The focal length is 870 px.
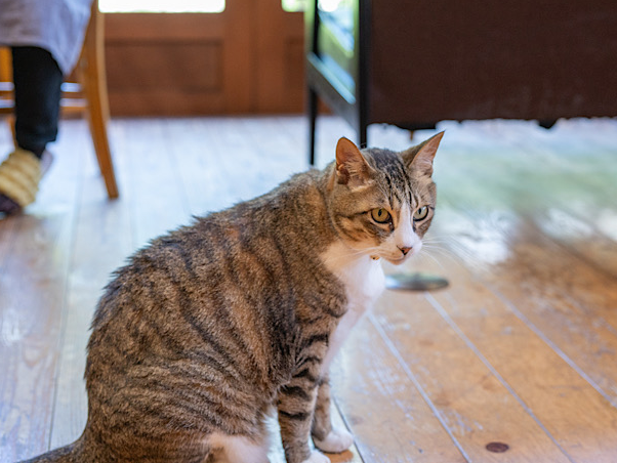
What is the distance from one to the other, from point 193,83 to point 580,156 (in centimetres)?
200

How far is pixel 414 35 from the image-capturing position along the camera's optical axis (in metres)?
2.37

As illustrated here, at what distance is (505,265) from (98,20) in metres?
1.53

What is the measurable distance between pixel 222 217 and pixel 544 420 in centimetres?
69

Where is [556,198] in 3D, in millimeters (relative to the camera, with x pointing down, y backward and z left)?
(-115, -3046, -857)

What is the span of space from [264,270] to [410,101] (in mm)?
1235

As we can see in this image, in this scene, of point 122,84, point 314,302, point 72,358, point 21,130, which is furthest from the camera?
point 122,84

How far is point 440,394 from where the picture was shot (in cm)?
166

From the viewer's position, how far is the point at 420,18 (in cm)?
236

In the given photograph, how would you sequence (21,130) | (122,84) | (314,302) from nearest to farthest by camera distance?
(314,302) → (21,130) → (122,84)

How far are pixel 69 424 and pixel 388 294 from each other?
915mm

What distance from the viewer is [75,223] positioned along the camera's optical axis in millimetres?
2663

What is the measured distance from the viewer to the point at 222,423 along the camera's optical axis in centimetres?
129

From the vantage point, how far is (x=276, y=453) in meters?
1.46

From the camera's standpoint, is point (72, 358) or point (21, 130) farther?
point (21, 130)

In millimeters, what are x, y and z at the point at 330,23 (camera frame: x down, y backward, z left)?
(-710, -2971, -74)

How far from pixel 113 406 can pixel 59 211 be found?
166cm

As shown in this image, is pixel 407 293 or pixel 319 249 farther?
pixel 407 293

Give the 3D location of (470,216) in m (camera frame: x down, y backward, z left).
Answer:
(-0.05, -2.81, -0.52)

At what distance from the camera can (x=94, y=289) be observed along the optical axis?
2150 mm

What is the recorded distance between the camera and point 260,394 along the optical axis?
132 cm

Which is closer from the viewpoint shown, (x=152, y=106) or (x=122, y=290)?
(x=122, y=290)

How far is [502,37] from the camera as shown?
2402 millimetres
